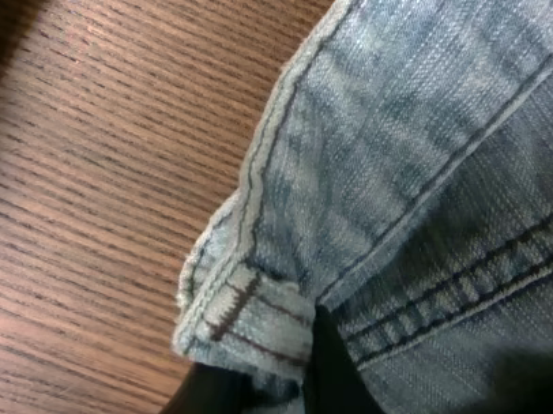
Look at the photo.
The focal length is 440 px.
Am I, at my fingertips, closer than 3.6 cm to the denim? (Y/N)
N
